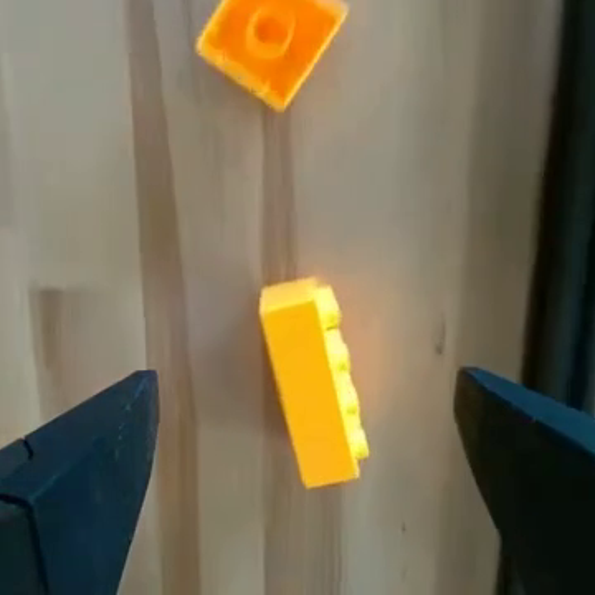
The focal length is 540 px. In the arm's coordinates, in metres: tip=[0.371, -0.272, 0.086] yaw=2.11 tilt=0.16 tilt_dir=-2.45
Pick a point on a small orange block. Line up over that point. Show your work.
Small orange block: pixel (271, 40)
Where the gripper would land: (299, 324)
Error right in the image ≈ -0.009 m
Error up in the image ≈ 0.082 m
Image right, in the arm's axes = (cos(yaw), sin(yaw)) = (cos(2.11), sin(2.11)) = (-0.513, 0.858)
Image up, in the arm's axes = (-sin(yaw), cos(yaw)) = (-0.858, -0.513)
Move = error right · image right + error up · image up = -0.009 · (-0.513, 0.858) + 0.082 · (-0.858, -0.513) = (-0.066, -0.050) m
Goal = tip + move = (0.371, -0.272) + (-0.066, -0.050) = (0.305, -0.322) m
Distance to move = √((-0.066)² + (-0.050)²) = 0.083 m
Lined up before the move (within 0.02 m)? 0.083 ≥ 0.02, so no
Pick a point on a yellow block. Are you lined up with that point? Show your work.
Yellow block: pixel (313, 384)
Where the gripper would land: (299, 324)
Error right in the image ≈ 0.005 m
Error up in the image ≈ -0.019 m
Image right, in the arm's axes = (cos(yaw), sin(yaw)) = (cos(2.11), sin(2.11)) = (-0.513, 0.858)
Image up, in the arm's axes = (-sin(yaw), cos(yaw)) = (-0.858, -0.513)
Move = error right · image right + error up · image up = 0.005 · (-0.513, 0.858) + (-0.019) · (-0.858, -0.513) = (0.014, 0.014) m
Goal = tip + move = (0.371, -0.272) + (0.014, 0.014) = (0.385, -0.258) m
Distance to move = √(0.014² + 0.014²) = 0.01980 m
Lined up (within 0.02 m)? 0.01980 < 0.02, so yes
